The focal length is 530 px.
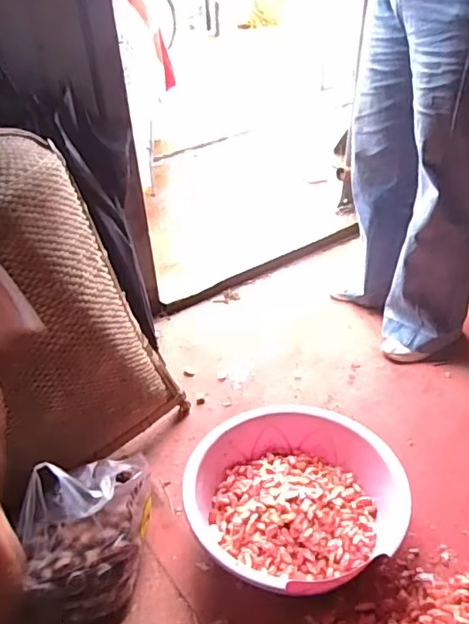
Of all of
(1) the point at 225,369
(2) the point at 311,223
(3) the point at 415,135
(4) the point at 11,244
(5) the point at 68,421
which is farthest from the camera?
(2) the point at 311,223

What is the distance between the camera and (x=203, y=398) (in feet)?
3.974

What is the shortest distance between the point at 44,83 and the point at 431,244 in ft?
2.840

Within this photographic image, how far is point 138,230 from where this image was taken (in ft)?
4.349

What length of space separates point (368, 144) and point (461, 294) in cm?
41.0

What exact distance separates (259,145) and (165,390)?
1.684 m

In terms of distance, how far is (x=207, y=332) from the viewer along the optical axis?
1425mm

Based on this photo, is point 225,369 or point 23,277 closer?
point 23,277

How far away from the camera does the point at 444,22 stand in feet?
3.170

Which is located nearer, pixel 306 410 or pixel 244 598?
pixel 244 598

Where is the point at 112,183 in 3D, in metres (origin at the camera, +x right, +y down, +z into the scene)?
(-0.248, -0.260, 1.113)

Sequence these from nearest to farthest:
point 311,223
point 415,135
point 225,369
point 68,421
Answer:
point 68,421 → point 415,135 → point 225,369 → point 311,223

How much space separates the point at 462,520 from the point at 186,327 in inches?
31.94

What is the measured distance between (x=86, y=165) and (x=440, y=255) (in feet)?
2.509

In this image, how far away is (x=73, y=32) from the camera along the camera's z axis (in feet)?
3.629

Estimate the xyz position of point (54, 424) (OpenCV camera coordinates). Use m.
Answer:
(-0.318, 0.199, 0.936)

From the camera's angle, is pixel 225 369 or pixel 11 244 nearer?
pixel 11 244

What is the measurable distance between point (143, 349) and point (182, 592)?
1.479ft

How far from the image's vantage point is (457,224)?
1157 mm

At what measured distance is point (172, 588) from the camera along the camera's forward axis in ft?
2.808

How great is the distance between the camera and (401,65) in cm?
110.0

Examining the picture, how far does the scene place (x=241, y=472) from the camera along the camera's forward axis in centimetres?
99.3

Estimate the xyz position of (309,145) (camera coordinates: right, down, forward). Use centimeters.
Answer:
(34.2, -74.7, 247.0)
